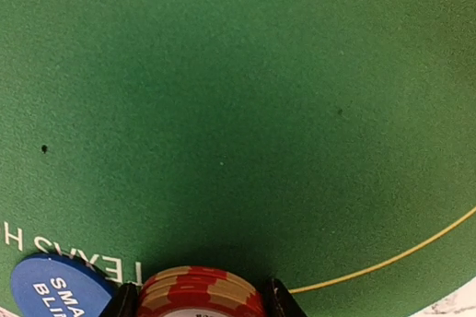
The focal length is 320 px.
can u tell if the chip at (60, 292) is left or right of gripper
Left

